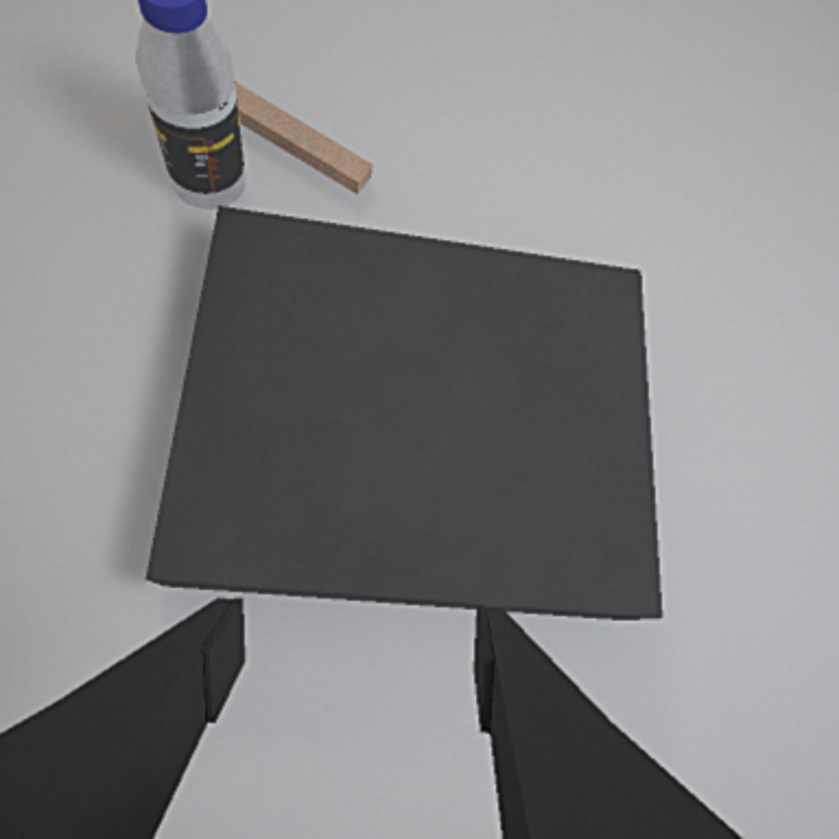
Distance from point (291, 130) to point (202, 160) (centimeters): 7.9
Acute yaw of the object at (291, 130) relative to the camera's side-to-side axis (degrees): 30
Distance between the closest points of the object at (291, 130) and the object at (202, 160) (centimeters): 2.4
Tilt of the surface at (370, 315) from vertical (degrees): 90
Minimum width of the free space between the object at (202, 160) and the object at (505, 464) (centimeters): 2.9
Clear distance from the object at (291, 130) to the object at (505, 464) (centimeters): 5.5
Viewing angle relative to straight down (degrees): 21
